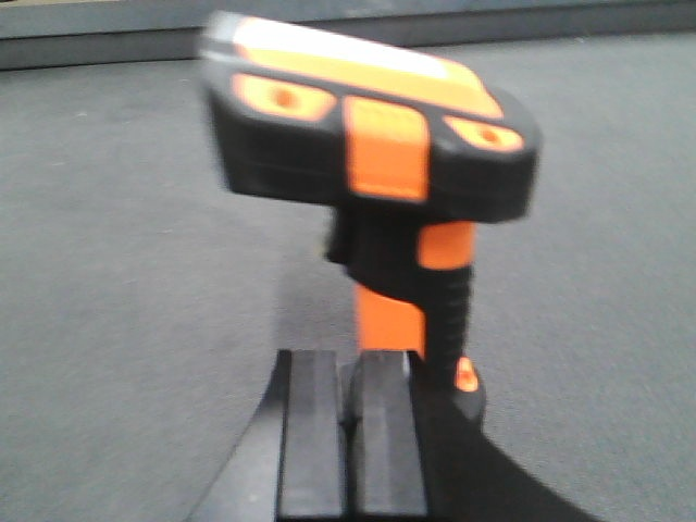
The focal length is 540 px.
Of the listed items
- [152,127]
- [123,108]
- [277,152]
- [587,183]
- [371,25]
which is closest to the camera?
[277,152]

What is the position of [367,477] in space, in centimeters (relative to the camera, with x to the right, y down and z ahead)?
(0.3, 3.4, 7.9)

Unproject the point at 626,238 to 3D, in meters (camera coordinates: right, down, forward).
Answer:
(0.191, -0.005, 0.371)

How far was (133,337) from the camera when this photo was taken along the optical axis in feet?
1.047

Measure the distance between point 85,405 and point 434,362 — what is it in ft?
0.610

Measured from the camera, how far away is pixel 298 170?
0.487 ft

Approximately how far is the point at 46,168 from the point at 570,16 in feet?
2.129

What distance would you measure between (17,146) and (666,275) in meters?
0.580

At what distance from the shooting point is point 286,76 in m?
0.151

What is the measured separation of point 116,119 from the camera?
585mm

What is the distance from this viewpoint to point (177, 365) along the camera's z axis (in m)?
0.300

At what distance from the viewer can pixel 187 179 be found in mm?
470

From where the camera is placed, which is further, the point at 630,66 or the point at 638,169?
the point at 630,66

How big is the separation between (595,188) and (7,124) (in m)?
0.596

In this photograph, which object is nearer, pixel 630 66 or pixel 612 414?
pixel 612 414

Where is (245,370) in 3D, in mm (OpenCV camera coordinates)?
(-56, 68, 294)

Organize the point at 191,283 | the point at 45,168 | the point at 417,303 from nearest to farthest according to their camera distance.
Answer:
the point at 417,303, the point at 191,283, the point at 45,168

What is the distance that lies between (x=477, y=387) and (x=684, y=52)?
2.023 ft

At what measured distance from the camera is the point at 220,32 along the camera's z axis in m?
0.158

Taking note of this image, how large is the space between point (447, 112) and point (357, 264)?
0.216ft

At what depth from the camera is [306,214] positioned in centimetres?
41.7

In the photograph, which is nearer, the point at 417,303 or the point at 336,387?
the point at 336,387

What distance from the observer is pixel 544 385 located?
0.277 m
